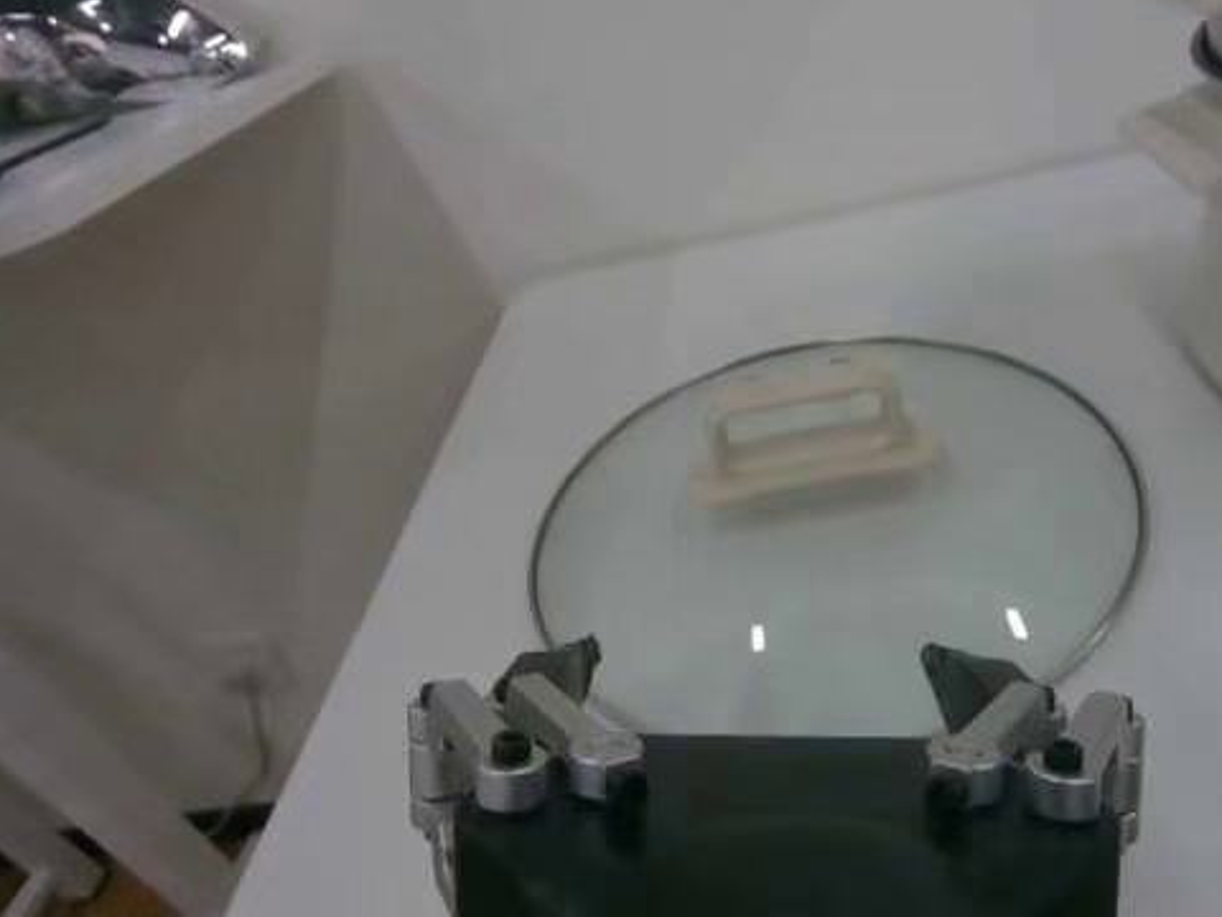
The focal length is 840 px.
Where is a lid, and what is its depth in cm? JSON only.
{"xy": [866, 497], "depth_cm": 39.2}
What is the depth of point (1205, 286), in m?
0.388
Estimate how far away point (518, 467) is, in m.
0.483
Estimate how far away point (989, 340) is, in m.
0.480
